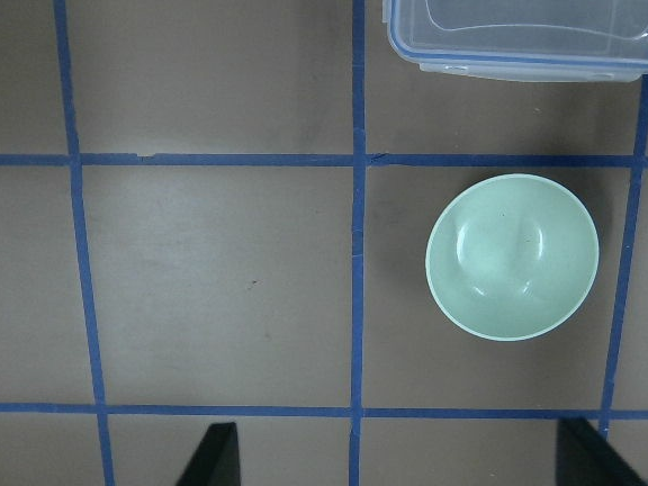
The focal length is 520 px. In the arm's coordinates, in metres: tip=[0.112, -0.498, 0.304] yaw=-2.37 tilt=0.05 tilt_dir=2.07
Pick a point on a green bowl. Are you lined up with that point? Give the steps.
Green bowl: at (512, 253)
Going straight down, the gripper lands at: (374, 252)
Offset right in the picture ≈ 0.120 m
Offset up in the picture ≈ -0.003 m
Picture right, in the arm's axes = (cos(yaw), sin(yaw)) = (cos(-2.37), sin(-2.37)) = (-0.717, -0.697)
Picture up, in the arm's axes = (-sin(yaw), cos(yaw)) = (0.697, -0.717)
Move = offset right * picture right + offset up * picture up = 0.120 * (-0.717, -0.697) + (-0.003) * (0.697, -0.717) = (-0.088, -0.081) m
Goal = tip + move = (0.112, -0.498) + (-0.088, -0.081) = (0.024, -0.579) m
Distance to move = sqrt((-0.088)^2 + (-0.081)^2) = 0.120 m
Lined up (within 0.02 m)? 0.120 >= 0.02, so no
